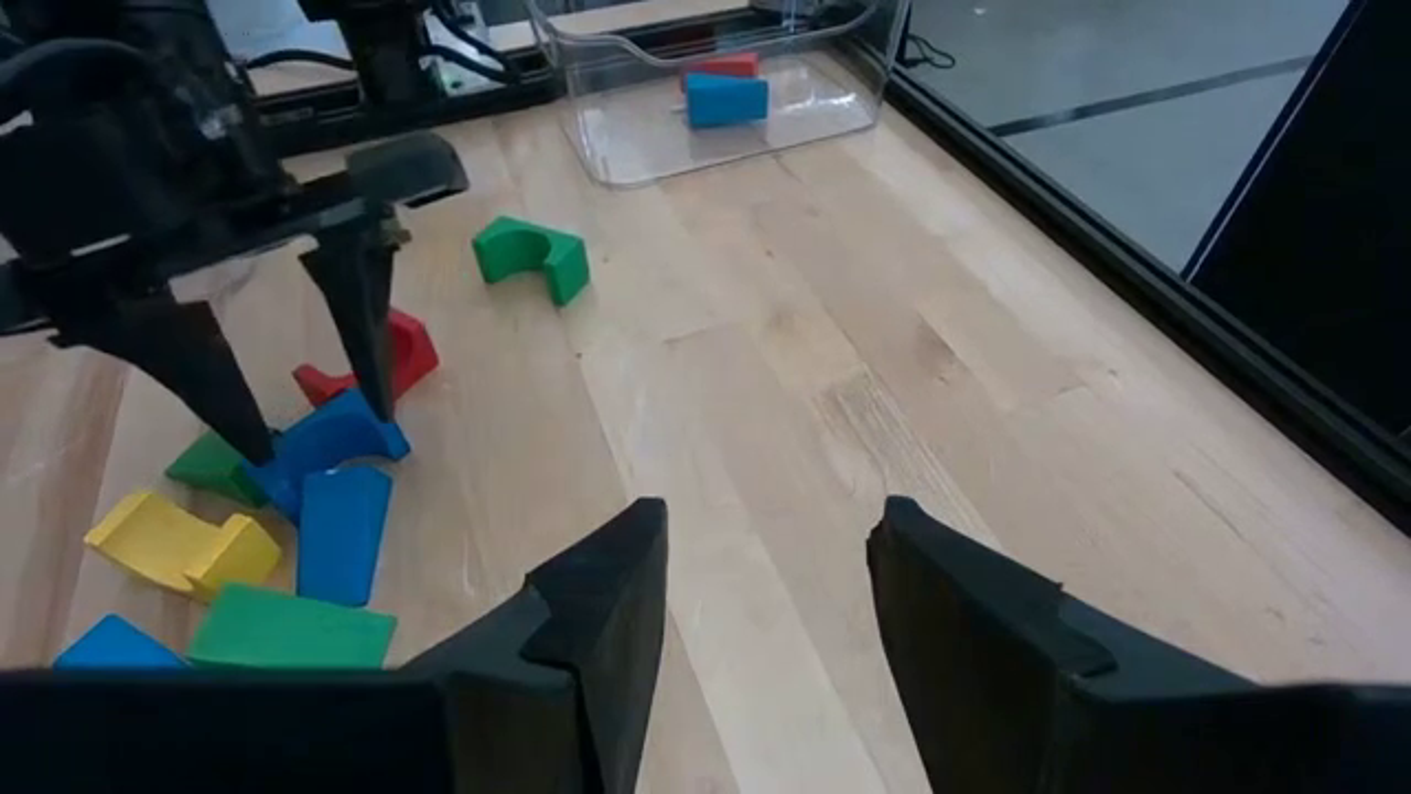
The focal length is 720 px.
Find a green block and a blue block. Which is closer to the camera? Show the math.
Green block: at (267, 629), depth ≈ 26.7 cm
Blue block: at (349, 492), depth ≈ 30.7 cm
Comparison: 26.7 < 30.7
Closer: green block
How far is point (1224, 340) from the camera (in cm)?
35.2
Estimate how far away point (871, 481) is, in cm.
32.5
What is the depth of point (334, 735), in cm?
3.5
